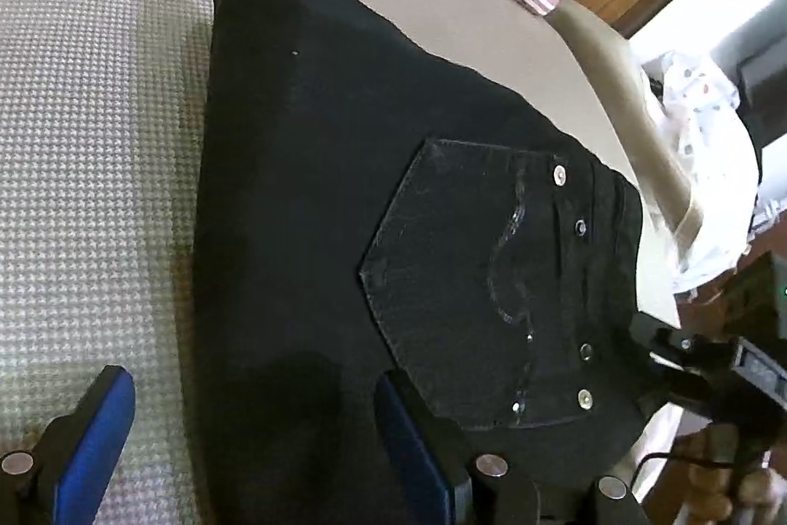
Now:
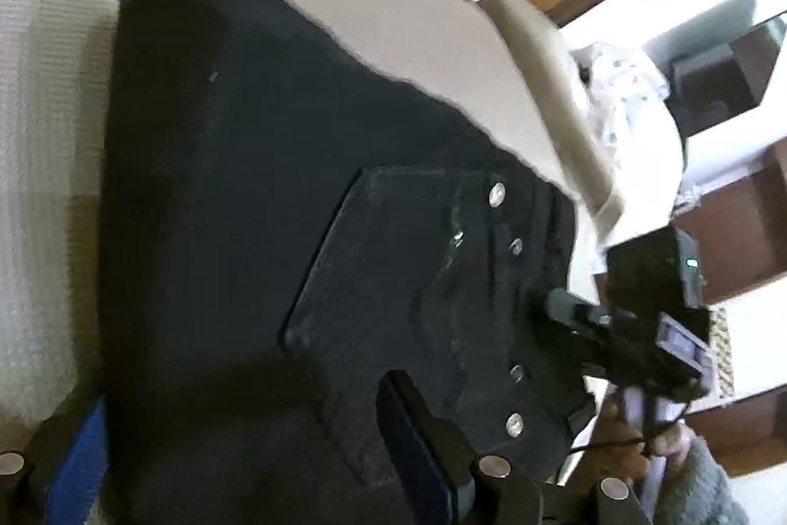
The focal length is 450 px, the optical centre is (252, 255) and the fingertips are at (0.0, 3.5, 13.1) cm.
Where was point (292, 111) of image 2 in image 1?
[368, 87]
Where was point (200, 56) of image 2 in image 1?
[281, 46]
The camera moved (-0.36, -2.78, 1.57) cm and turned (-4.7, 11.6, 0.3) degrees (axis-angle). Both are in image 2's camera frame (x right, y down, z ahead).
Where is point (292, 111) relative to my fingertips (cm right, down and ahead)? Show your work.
Match in image 1: (368, 87)
Lens distortion: too large to triangulate
Depth ≈ 13.9 cm
Right of the camera ≈ 1.3 cm
Down from the camera ≈ -4.6 cm
Offset = (right, down, depth) - fingertips = (1.3, -4.6, 13.9) - (0.0, 3.5, 13.1) = (1.3, -8.1, 0.8) cm
Is that point where the fingertips would close? no
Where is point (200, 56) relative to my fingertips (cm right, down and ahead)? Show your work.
Match in image 1: (281, 46)
Lens distortion: too large to triangulate
Depth ≈ 12.1 cm
Right of the camera ≈ -1.5 cm
Down from the camera ≈ -5.8 cm
Offset = (right, down, depth) - fingertips = (-1.5, -5.8, 12.1) - (0.0, 3.5, 13.1) = (-1.5, -9.3, -1.0) cm
Is that point where the fingertips would close? no
